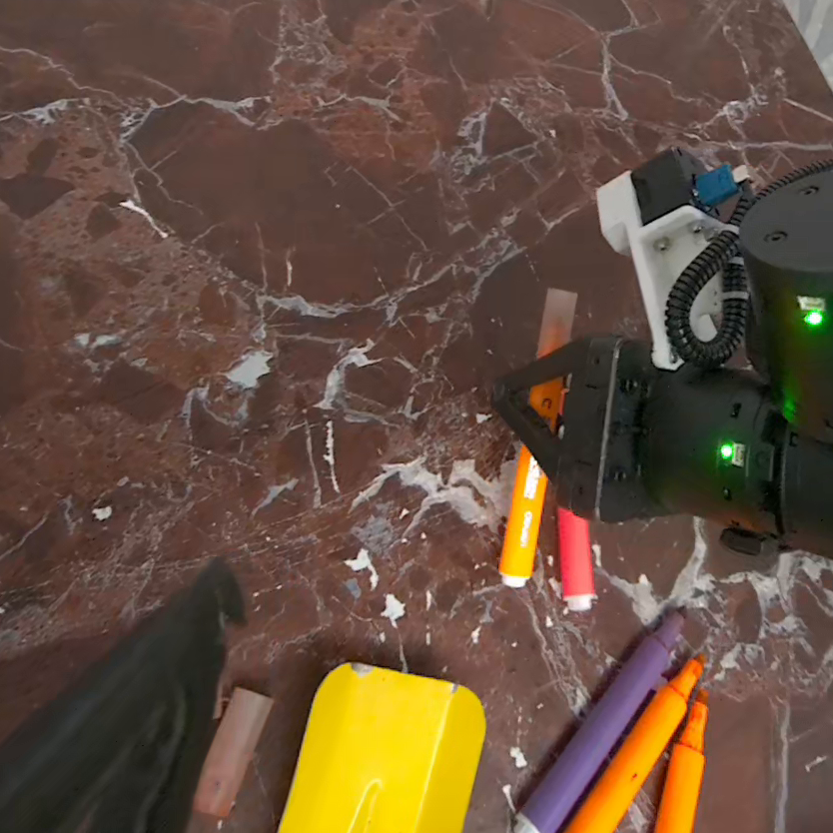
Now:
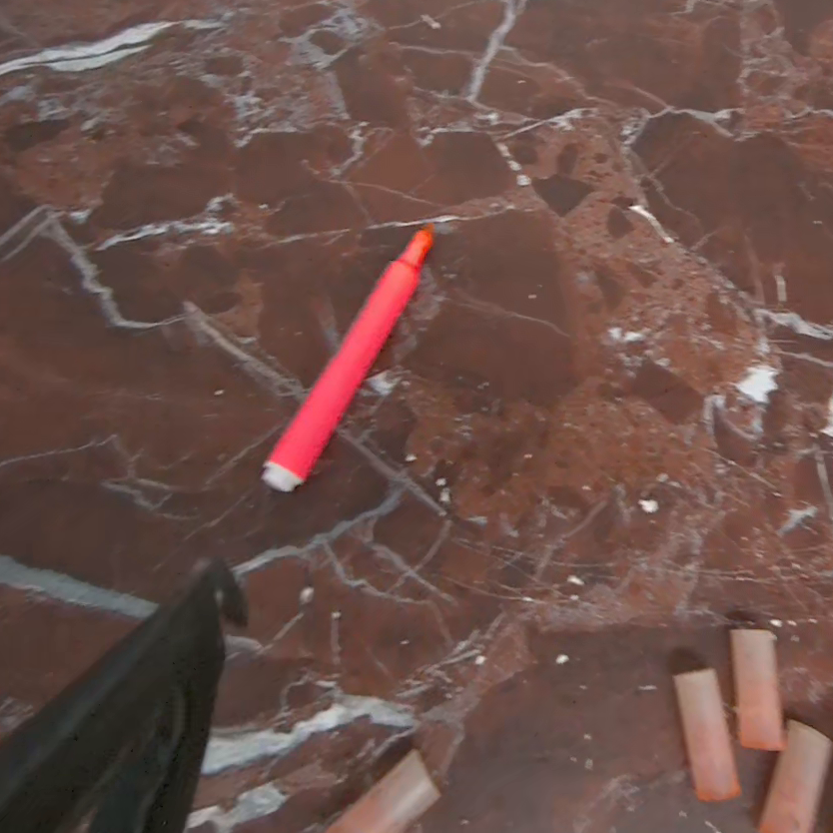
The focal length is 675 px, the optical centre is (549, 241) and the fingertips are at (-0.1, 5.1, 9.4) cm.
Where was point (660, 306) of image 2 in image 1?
[144, 304]
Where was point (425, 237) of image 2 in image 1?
out of view
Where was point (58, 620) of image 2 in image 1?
out of view
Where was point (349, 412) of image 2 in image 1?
out of view
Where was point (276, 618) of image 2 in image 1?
out of view
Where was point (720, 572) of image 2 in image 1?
[181, 563]
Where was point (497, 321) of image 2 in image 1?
out of view
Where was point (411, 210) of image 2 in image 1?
out of view
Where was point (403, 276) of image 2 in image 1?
out of view
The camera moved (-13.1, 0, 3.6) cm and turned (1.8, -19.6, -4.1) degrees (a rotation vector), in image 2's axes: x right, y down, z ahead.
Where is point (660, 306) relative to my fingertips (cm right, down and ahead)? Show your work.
Same point in image 1: (144, 304)
Lens distortion: small
Without the rotation = (144, 304) rotated by (-1.8, 19.6, 4.1) degrees = (409, 298)
Shift in x = 409 - 660 = -251 px
Pixels from centre = 409 - 549 = -140 px
Depth = (focal length * move right - pixels from centre * move ahead) / shift = (675 * (-13.1) - (-140) * 3.6) / (-251) = (-8842.5 - (-504)) / (-251) = -8338.5 / (-251) = 33.2 cm
Right of the camera ≈ 5.5 cm
Down from the camera ≈ 3.0 cm
From the fingertips = (right, down, depth) - fingertips = (5.5, 3.0, 33.2) - (-0.1, 5.1, 9.4) = (5.6, -2.1, 23.8) cm
Between the fingers? no
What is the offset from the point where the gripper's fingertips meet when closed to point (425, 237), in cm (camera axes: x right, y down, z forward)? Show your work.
Same point in image 1: out of view, so can't triangulate
Estimated depth ≈ 31.7 cm
Right of the camera = (x - centre x) * depth / focal length = (425 - 549) * 31.7 / 675 = -5.8 cm
Down from the camera = (y - centre y) * depth / focal length = (237 - 241) * 31.7 / 675 = -0.2 cm
From the fingertips = (right, down, depth) - fingertips = (-5.8, -0.2, 31.7) - (-0.1, 5.1, 9.4) = (-5.7, -5.3, 22.3) cm
Between the fingers? no
